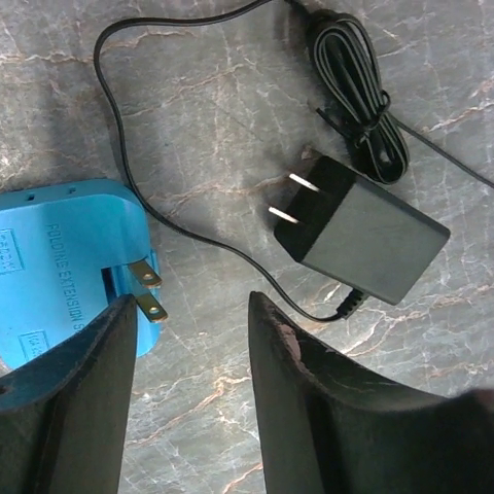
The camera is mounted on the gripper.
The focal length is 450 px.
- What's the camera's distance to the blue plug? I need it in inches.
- 5.4 inches
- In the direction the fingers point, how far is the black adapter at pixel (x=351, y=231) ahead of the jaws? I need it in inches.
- 0.6 inches
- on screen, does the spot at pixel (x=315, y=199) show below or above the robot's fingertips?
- above
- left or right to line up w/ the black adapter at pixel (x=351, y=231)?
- right
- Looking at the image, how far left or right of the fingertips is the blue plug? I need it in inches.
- left by 1.6 inches
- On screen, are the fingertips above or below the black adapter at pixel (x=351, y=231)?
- below
